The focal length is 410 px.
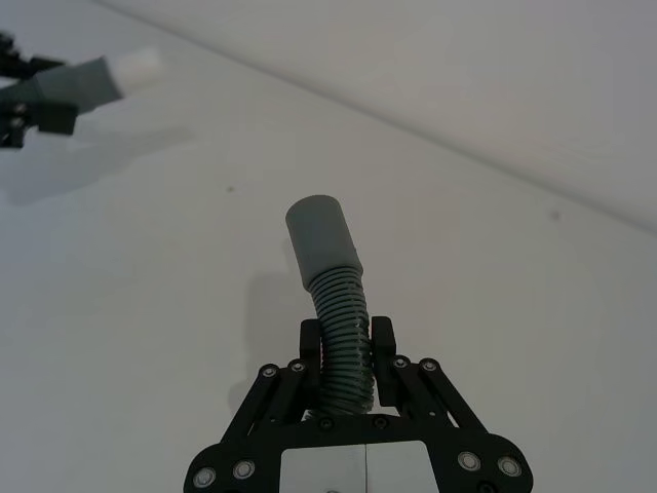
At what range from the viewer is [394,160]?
0.371 m

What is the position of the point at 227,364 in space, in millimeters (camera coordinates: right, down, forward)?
(-65, 74, 253)

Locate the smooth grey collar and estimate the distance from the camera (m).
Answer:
(321, 239), 0.177 m

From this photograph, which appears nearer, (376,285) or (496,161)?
(376,285)

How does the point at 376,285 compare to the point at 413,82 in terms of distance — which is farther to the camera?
the point at 413,82

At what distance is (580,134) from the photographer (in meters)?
0.348

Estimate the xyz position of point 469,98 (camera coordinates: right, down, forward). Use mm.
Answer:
(128, -136, 368)

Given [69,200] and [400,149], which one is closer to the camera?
[69,200]

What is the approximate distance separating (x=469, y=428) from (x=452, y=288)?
20.2 centimetres

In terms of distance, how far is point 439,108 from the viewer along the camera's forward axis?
0.389 meters

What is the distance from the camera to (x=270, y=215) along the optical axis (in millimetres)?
322

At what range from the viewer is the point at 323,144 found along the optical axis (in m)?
0.372

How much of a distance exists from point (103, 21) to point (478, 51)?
396 millimetres

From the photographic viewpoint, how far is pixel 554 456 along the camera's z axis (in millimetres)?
246

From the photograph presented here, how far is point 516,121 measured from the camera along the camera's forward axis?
0.365 metres

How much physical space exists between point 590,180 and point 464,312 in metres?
0.198

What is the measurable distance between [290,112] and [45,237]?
231mm

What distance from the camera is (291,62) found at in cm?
42.2
